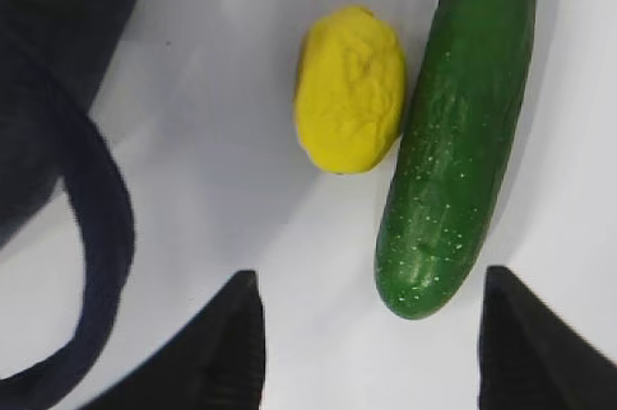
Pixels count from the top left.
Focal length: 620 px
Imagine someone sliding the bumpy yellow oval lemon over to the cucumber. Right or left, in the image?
Right.
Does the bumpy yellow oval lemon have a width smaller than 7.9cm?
Yes.
